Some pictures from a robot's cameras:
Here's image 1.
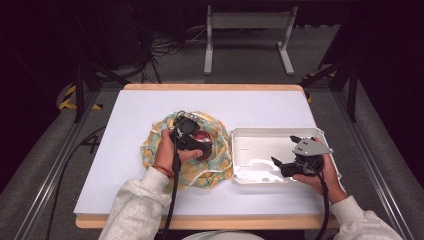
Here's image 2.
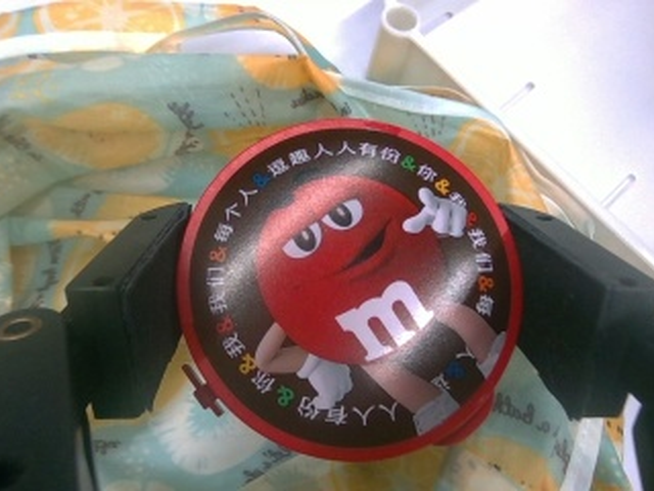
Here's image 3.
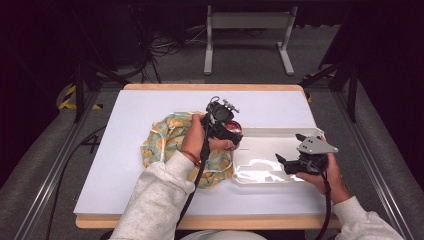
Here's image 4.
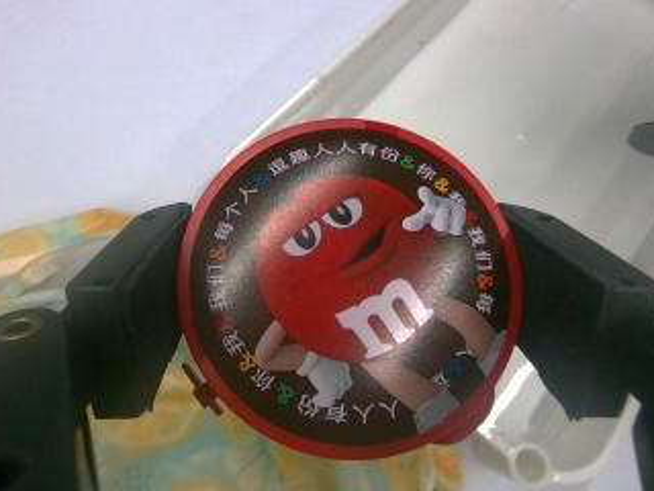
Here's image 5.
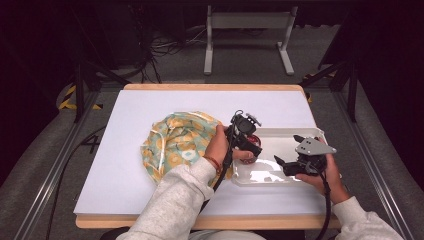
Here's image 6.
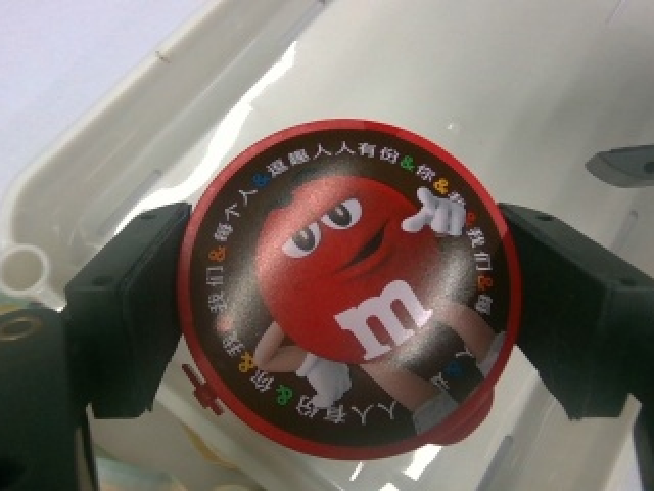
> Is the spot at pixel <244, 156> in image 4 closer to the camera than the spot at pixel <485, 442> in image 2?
yes
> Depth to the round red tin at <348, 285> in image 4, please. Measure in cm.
~9 cm
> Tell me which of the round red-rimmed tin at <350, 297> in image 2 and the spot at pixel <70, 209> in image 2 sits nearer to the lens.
the round red-rimmed tin at <350, 297> in image 2
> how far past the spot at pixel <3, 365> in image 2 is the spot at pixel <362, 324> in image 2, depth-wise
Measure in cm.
~3 cm
